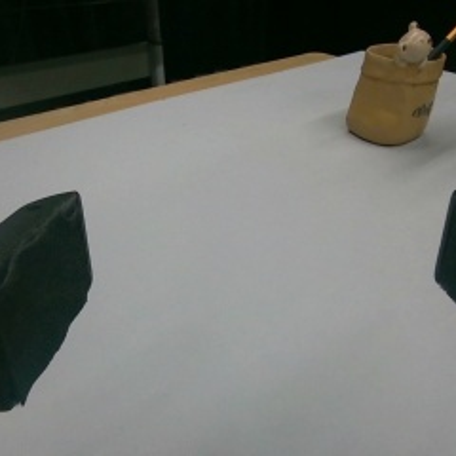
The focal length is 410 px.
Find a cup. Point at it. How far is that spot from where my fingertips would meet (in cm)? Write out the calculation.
Where the fingertips would meet: at (253, 210), depth ≈ 10.8 cm
Cup: at (396, 88), depth ≈ 37.1 cm
Ahead = object depth - fingertip depth = 37.1 - 10.8 = 26.3 cm
Right of the fingertips ≈ 14.0 cm
Down from the fingertips ≈ -12.2 cm
Straight-line distance = √(ahead² + right² + down²) = √(26.3² + 14.0² + (-12.2)²) = 32.2 cm
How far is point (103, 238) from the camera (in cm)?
27.5
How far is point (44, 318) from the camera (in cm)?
7.8
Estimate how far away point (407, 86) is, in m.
0.369
